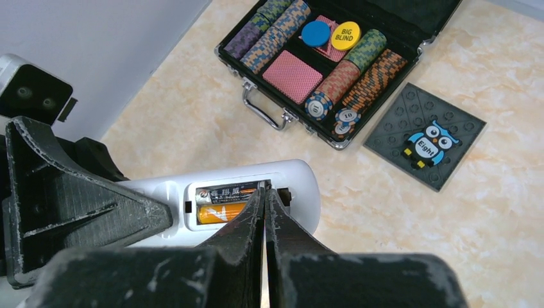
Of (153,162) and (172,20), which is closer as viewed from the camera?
(153,162)

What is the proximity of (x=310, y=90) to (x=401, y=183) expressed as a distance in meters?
0.21

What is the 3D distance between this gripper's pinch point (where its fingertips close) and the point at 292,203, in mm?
16

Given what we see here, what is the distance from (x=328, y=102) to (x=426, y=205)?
213 mm

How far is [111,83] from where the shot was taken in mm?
574

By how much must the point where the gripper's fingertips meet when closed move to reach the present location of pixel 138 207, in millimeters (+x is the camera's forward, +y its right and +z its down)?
(7, -72, 9)

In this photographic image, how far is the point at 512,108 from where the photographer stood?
417mm

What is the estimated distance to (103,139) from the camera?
22.05 inches

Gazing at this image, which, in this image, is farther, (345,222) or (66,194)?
(345,222)

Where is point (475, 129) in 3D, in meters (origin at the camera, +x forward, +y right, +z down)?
(0.411, 0.304, -0.039)

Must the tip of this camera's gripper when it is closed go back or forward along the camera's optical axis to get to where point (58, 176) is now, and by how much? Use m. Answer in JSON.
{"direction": "forward", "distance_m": 0.019}

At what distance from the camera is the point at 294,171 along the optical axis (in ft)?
0.51

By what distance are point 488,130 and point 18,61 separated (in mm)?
554

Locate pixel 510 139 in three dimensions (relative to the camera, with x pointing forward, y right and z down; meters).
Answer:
(0.407, 0.355, -0.024)

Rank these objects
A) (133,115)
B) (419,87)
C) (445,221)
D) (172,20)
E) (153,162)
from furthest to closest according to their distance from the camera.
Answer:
(172,20) → (133,115) → (153,162) → (419,87) → (445,221)

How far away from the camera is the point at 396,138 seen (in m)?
0.43

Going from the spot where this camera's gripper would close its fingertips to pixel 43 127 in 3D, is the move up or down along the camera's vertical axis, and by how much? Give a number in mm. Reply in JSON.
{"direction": "up", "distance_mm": 39}

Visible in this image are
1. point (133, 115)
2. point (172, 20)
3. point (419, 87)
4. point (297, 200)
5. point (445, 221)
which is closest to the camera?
point (297, 200)

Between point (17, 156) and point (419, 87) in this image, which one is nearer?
point (17, 156)

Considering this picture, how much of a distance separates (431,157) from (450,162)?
3.7cm

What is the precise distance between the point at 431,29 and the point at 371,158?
215 mm

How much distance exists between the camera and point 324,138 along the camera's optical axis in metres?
0.44

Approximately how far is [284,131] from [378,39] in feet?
0.69

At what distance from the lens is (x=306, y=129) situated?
1.448 feet

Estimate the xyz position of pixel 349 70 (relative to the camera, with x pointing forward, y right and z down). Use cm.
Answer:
(43.7, 12.3, -13.4)

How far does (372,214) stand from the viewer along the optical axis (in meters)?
0.42

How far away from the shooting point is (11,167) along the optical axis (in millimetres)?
160
